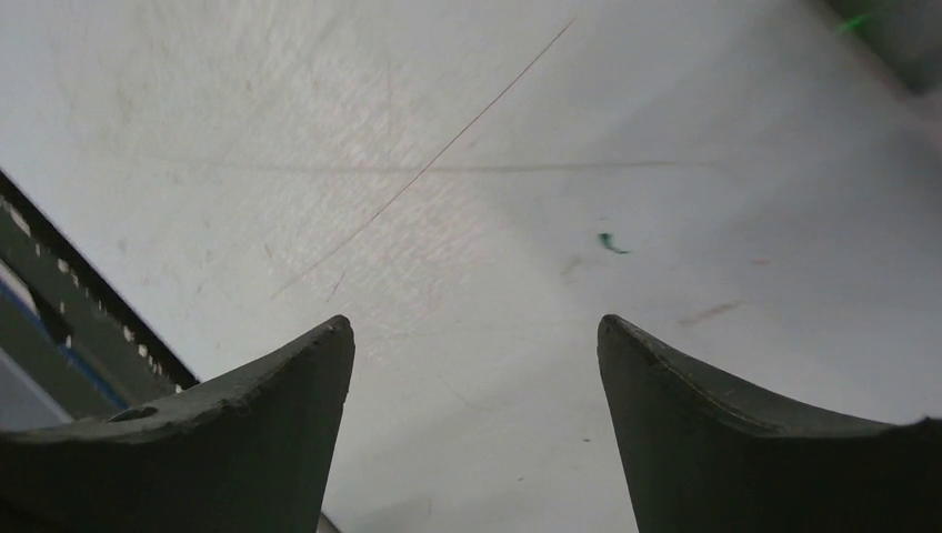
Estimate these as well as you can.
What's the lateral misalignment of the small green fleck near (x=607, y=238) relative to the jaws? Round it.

5 centimetres right, more or less.

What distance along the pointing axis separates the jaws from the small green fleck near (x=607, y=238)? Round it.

Estimated 4 centimetres.

